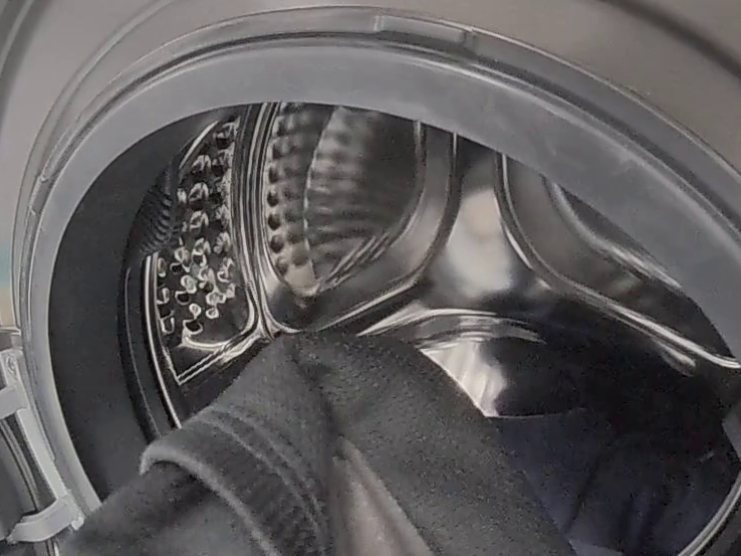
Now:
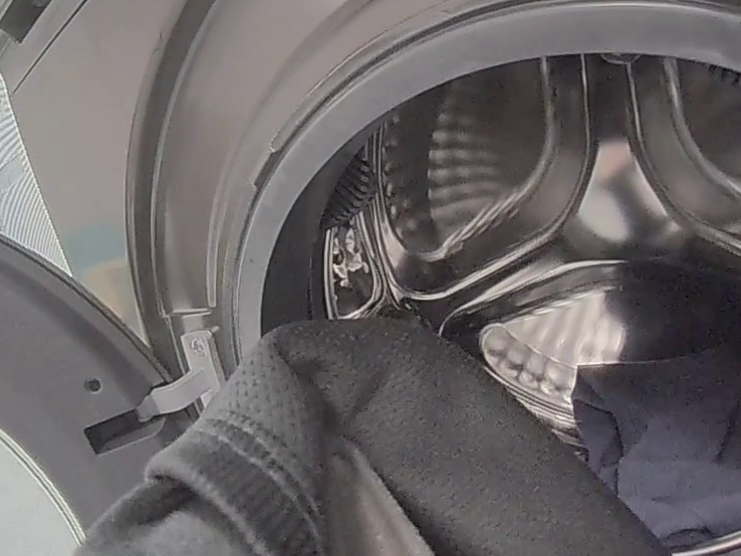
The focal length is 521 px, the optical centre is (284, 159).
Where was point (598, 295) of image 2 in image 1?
[465, 344]
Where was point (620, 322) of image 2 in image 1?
[485, 373]
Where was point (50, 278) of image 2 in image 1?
out of view
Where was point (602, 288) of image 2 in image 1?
[469, 337]
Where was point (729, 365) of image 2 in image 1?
[591, 428]
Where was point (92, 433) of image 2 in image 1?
out of view
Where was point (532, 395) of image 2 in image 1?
hidden
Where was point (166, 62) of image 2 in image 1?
out of view
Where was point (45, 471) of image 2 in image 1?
out of view
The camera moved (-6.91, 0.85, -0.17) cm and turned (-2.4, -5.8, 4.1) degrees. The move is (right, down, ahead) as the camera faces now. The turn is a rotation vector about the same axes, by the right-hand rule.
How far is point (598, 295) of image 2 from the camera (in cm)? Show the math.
In image 1: (465, 344)
Lens distortion: too large to triangulate
Depth by eye ~ 40.9 cm
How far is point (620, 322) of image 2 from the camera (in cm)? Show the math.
In image 1: (485, 373)
Lens distortion: too large to triangulate
Depth by eye ~ 39.4 cm
